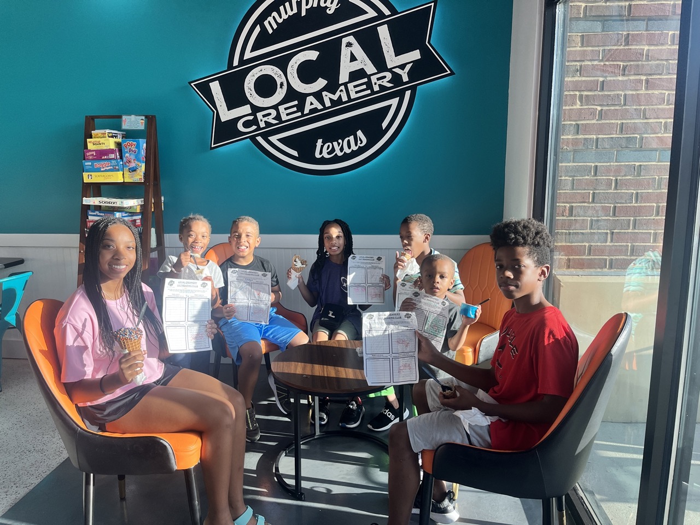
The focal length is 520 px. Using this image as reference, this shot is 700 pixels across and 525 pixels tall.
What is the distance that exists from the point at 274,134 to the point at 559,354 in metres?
2.70

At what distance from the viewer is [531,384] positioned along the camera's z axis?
5.43 feet

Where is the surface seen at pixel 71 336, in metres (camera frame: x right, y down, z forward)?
(-0.97, 0.26, 1.80)

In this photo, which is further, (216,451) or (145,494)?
(145,494)

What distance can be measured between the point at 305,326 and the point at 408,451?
1.63m

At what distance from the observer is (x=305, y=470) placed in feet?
8.16

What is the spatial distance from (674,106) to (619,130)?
1.81ft

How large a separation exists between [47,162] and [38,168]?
95 mm

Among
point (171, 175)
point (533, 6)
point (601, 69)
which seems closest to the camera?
point (601, 69)

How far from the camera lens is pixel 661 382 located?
1.47 metres

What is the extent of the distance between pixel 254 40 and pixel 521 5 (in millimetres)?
1786

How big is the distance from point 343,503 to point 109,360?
3.77 feet

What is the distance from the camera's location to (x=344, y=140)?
12.0ft

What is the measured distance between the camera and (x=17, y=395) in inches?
133

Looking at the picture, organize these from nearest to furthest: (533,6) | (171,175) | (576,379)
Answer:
(576,379) < (533,6) < (171,175)

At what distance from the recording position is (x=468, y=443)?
67.7 inches

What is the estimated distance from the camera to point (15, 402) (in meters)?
3.26

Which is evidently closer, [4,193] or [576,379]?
[576,379]

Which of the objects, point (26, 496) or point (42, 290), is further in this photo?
point (42, 290)

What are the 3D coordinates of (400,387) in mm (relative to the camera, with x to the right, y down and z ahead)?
(247, 617, 2551)

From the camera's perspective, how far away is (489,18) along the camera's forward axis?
342cm

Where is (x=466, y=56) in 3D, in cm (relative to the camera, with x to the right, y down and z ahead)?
(79, -139, 348)

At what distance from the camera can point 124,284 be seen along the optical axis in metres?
2.07
